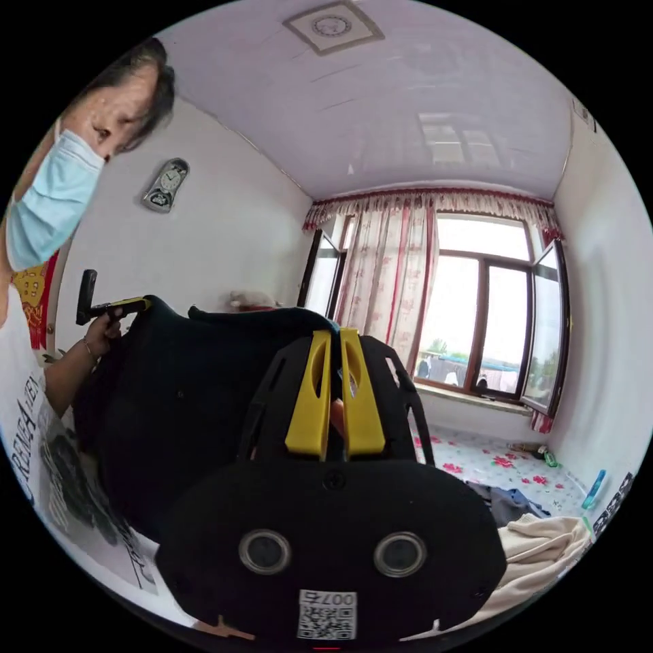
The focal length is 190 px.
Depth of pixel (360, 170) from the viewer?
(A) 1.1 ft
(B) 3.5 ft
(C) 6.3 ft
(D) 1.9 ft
C
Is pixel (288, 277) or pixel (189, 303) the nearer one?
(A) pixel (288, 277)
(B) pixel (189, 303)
B
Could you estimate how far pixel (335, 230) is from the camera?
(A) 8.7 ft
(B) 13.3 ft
A
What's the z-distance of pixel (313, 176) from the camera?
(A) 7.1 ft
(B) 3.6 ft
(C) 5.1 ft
A
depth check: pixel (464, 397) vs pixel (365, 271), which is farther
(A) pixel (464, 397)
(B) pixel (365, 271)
B
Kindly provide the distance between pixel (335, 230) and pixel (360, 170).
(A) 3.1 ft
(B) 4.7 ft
A
